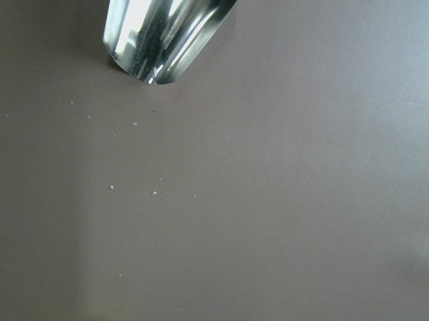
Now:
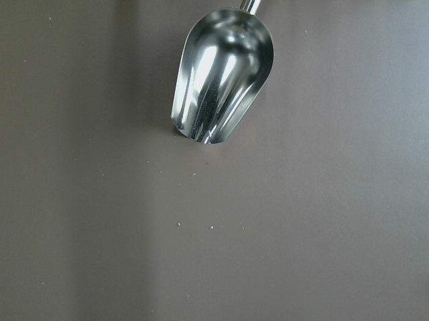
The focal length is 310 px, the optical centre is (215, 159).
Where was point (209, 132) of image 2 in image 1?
[155, 69]
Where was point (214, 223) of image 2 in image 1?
[158, 187]
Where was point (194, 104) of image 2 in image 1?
[137, 29]
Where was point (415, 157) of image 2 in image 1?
[402, 122]
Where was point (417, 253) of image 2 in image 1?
[389, 230]
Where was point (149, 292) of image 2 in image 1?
[70, 269]
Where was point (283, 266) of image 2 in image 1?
[240, 241]
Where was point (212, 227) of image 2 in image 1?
[155, 193]
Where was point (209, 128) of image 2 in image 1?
[155, 65]
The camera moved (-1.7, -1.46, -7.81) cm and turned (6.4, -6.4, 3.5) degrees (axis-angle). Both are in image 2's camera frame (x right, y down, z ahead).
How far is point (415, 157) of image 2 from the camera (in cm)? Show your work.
In image 1: (402, 122)
Lens distortion: small
Without the rotation = (402, 122) rotated by (-6.4, 6.4, -3.5) degrees = (449, 142)
Disparity in x = 449 - 415 = 34 px
Pixels from centre = 449 - 215 = 234 px
Depth = (focal length * move right - pixels from centre * move ahead) / disparity = (310 * (-1.7) - 234 * (-7.81)) / 34 = (-527 - (-1827.54)) / 34 = 1300.54 / 34 = 38.3 cm
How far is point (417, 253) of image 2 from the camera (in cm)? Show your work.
In image 1: (389, 230)
Lens distortion: small
Without the rotation = (389, 230) rotated by (-6.4, 6.4, -3.5) degrees = (450, 261)
Disparity in x = 450 - 417 = 33 px
Pixels from centre = 450 - 215 = 235 px
Depth = (focal length * move right - pixels from centre * move ahead) / disparity = (310 * (-1.7) - 235 * (-7.81)) / 33 = (-527 - (-1835.35)) / 33 = 1308.35 / 33 = 39.6 cm
